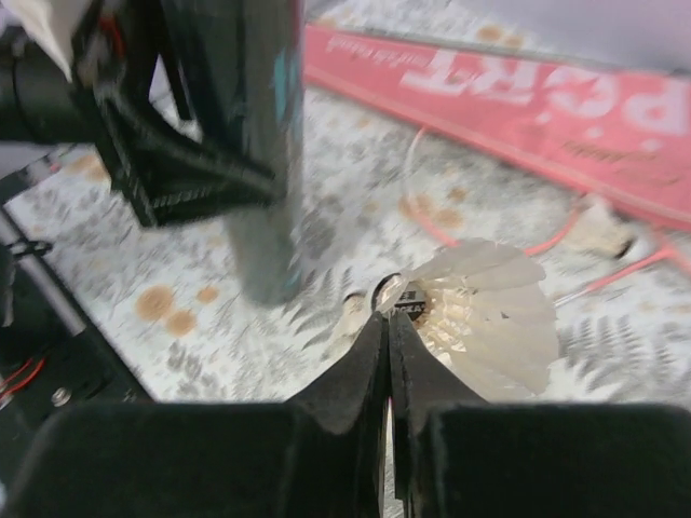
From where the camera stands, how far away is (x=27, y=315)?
0.469 metres

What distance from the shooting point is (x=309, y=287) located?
1.653ft

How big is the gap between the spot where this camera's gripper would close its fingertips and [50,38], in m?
0.201

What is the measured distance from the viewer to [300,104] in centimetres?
28.0

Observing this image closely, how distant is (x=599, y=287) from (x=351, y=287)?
26.1 cm

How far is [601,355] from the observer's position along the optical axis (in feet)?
1.400

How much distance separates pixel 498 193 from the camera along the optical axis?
53.7 centimetres

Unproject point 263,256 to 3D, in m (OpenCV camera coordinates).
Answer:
(-0.068, -0.002, 0.407)

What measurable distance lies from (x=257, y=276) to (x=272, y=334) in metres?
0.073

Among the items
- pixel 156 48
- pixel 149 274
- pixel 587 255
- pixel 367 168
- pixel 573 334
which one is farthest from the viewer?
pixel 367 168

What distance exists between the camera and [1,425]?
1.506 feet

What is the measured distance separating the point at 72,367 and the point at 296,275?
236 mm

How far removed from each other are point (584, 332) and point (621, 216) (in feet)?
0.518

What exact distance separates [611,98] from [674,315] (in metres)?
0.294

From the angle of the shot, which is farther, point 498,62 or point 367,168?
point 498,62

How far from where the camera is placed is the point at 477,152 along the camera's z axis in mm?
570

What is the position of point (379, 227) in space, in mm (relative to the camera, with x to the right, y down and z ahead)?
(40, -36, 535)

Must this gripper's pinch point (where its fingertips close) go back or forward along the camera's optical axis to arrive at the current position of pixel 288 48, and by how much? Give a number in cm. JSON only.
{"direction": "forward", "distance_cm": 8.8}

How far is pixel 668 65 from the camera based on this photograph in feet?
1.927

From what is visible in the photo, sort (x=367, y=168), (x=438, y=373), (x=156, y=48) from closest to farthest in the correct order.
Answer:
(x=438, y=373), (x=156, y=48), (x=367, y=168)

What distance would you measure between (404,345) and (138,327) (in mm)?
455

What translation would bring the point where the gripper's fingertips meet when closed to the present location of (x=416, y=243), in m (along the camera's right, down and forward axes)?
(0.065, -0.037, 0.369)

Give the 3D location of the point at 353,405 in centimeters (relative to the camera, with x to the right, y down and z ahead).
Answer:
(0.1, 2.4, 7.7)

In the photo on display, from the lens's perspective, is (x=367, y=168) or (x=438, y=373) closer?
(x=438, y=373)

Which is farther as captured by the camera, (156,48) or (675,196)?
(675,196)

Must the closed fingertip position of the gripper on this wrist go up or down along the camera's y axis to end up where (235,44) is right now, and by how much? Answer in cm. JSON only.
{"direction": "up", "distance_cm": 12.1}

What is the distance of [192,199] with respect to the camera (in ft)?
0.942
